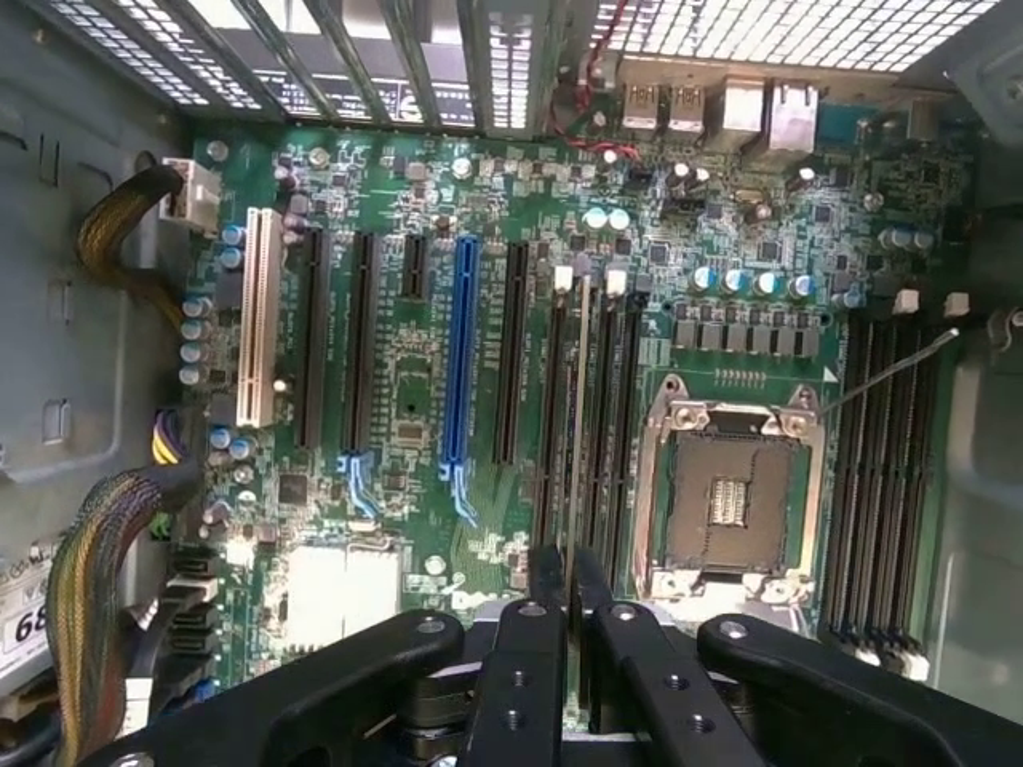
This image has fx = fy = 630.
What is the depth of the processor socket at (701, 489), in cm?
26.5
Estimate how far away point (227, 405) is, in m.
0.25
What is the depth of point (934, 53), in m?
0.20
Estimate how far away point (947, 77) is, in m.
0.22
